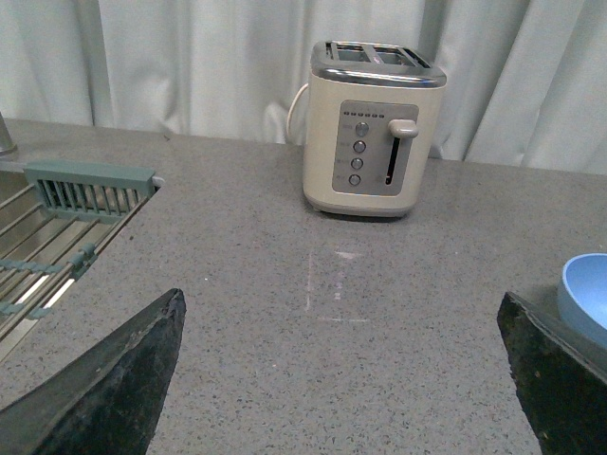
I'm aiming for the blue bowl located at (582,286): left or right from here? Right.
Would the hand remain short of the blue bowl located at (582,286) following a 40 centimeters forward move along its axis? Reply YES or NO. NO.
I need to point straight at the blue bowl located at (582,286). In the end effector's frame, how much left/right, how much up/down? 27.3 centimeters to the right, then 16.9 centimeters down.
